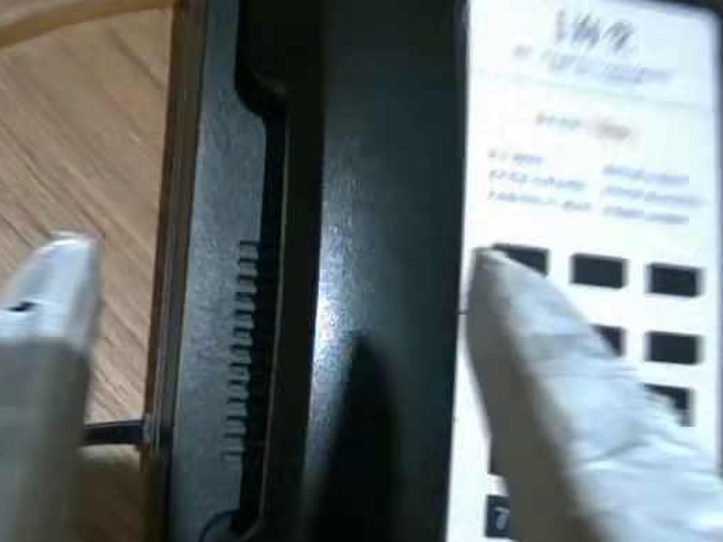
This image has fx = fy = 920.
Give the depth of pixel 155,86 relative to the camera. (Unit: cm) Digits only.
Answer: 26.8
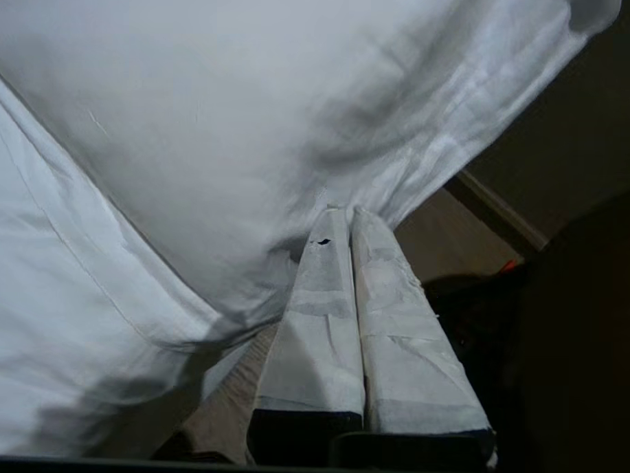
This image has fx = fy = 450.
Give the depth of pixel 148,376 relative to the camera. (Unit: cm) Digits only.
Answer: 24.8
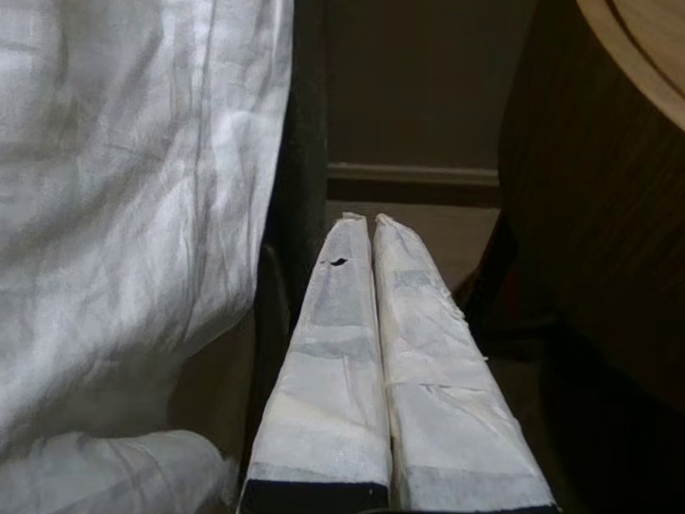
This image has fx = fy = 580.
Give the depth of pixel 12,9 relative to the camera. (Unit: cm) Digits only.
Answer: 16.6
